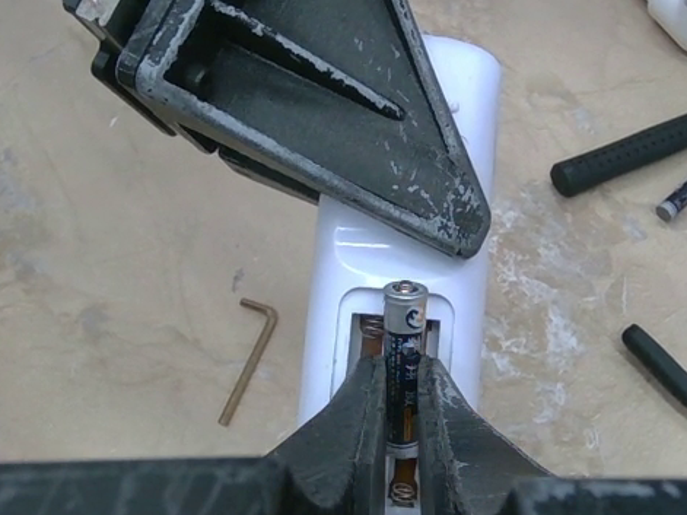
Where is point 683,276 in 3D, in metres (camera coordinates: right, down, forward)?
(0.167, 0.009, 0.295)

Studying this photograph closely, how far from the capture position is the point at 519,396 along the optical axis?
0.932 feet

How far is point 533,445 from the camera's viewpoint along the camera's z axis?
0.895 feet

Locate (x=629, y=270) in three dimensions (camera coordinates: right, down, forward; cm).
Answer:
(14.3, 0.6, 30.2)

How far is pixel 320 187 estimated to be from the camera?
14.8cm

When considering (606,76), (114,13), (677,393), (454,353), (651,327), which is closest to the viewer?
(114,13)

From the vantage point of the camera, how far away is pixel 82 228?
376 millimetres

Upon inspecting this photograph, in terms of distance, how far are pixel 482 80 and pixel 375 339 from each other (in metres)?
0.07

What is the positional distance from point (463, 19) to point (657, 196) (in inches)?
6.70

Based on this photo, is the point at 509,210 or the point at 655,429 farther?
the point at 509,210

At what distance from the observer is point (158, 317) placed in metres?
0.34

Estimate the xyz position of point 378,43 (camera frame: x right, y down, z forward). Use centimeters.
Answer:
(0.9, -5.0, 14.9)

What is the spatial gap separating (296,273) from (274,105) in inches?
7.60

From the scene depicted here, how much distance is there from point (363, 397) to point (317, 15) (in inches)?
3.54

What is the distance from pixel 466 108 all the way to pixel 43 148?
0.33 meters

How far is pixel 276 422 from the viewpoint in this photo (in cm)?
30.1

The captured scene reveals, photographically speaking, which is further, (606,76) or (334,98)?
(606,76)

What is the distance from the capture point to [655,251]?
304mm

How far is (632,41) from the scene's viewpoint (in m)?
0.37

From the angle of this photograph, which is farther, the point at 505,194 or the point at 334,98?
the point at 505,194

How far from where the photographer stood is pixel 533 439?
0.27m

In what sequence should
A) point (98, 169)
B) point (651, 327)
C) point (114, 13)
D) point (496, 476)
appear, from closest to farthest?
point (496, 476) < point (114, 13) < point (651, 327) < point (98, 169)

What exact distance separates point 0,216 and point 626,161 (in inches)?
13.93
